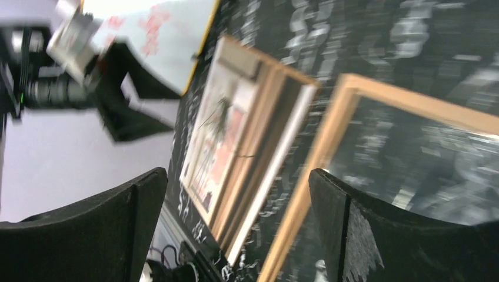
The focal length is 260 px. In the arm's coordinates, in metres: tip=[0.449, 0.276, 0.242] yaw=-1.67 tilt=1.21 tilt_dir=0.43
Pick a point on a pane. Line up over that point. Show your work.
Pane: pixel (421, 163)
Spot straight below the gripper: (399, 166)
Offset right in the picture ≈ 0.022 m
Offset up in the picture ≈ 0.004 m
Picture right, in the arm's axes = (cos(yaw), sin(yaw)) = (cos(-1.67), sin(-1.67)) = (-0.099, -0.995)
Picture up, in the arm's axes = (-sin(yaw), cos(yaw)) = (0.995, -0.099)
Move = offset right × picture right + offset up × picture up = 0.022 × (-0.099, -0.995) + 0.004 × (0.995, -0.099) = (0.002, -0.022) m
Target = tip + move = (0.449, 0.276) + (0.002, -0.022) = (0.451, 0.254) m
Distance to move = √(0.002² + (-0.022)²) = 0.022 m
Lined up before the move (within 0.02 m)? 0.022 ≥ 0.02, so no
